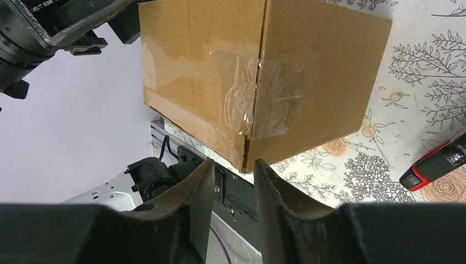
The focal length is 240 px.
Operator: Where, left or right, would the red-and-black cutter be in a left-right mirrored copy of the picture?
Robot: left
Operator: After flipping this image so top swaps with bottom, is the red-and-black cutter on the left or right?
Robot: right
